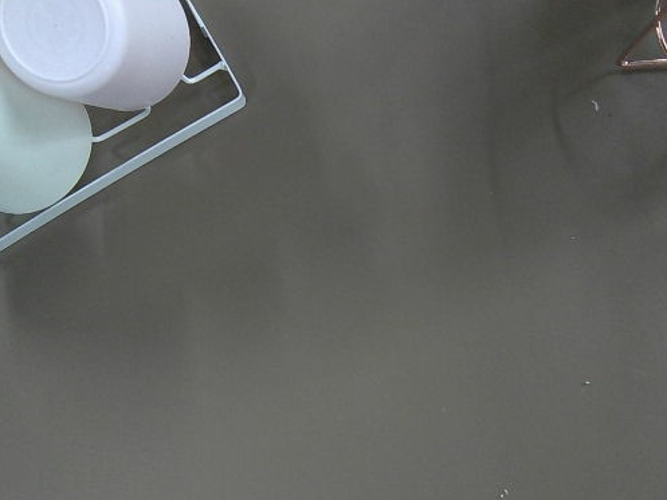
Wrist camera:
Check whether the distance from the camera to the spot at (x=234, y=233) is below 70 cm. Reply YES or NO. YES
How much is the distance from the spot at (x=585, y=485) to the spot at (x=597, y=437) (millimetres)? Just about 30 mm.
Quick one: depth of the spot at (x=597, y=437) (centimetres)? Maybe 38 cm.
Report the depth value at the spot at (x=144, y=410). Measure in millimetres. Estimated at 395 mm.
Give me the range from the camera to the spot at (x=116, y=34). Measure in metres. It's about 0.26 m away.
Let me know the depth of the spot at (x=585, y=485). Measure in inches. It's about 15 in away.
